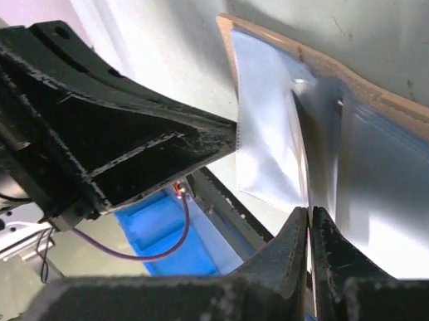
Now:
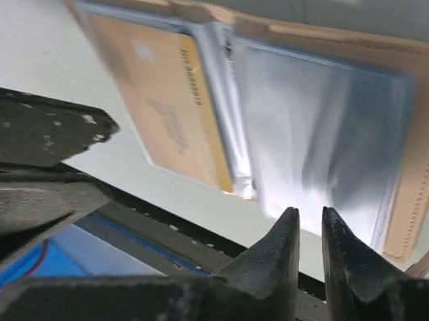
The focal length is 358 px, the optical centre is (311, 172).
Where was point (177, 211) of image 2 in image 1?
hidden
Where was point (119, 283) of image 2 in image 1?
on the gripper
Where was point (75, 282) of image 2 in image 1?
on the gripper
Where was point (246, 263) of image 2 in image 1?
on the gripper
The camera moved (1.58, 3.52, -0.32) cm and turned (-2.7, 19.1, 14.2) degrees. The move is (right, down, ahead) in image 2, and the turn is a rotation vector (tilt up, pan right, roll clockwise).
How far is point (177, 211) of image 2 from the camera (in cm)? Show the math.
In image 1: hidden, so can't triangulate
Estimated depth ≈ 26.0 cm
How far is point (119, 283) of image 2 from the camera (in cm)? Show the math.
In image 1: it moves with the camera, so can't triangulate
Estimated depth ≈ 3.5 cm
